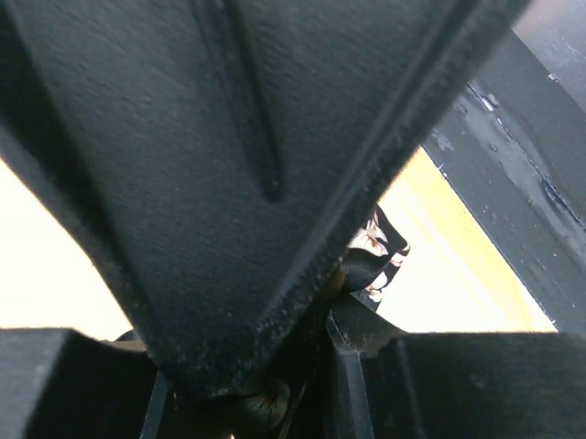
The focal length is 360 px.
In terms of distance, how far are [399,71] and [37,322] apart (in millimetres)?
261

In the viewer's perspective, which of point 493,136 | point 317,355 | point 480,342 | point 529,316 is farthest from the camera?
point 493,136

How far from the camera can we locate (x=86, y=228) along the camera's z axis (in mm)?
41

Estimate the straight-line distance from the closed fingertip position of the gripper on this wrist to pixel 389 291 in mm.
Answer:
109

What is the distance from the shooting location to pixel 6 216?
23.4 cm

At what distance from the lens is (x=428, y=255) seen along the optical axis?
0.24 m

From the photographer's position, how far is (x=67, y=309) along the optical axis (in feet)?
0.72

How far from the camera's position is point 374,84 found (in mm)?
35

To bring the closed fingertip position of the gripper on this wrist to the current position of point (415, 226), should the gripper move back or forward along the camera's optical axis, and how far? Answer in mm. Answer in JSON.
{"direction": "forward", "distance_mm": 94}

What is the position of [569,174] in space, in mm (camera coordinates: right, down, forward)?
(198, -36, 255)

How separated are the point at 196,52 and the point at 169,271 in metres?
0.03

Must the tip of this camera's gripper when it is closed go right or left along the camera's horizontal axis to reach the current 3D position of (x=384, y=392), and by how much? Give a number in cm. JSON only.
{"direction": "right", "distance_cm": 1.8}

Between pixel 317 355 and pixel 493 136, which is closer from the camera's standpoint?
pixel 317 355

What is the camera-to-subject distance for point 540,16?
28.9 cm

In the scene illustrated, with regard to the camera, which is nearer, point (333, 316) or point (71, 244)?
point (333, 316)

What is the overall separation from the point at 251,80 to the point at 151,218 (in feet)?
0.07

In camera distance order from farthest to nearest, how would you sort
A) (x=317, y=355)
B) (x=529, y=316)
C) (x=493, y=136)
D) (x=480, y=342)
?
(x=493, y=136), (x=529, y=316), (x=317, y=355), (x=480, y=342)

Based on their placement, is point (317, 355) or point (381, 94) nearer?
point (381, 94)

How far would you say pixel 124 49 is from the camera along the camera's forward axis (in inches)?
1.38

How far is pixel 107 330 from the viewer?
0.22m

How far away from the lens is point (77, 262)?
0.750ft

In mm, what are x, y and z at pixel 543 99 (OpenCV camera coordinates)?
(189, -95, 270)

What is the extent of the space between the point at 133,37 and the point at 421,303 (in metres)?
0.23

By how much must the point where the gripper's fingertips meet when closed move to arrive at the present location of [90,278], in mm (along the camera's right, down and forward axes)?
(-124, 16, 77)

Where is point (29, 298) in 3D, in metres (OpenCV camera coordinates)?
(-0.166, 0.047, 0.222)

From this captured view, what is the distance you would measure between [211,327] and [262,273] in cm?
1.2

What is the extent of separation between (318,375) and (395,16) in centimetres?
7.1
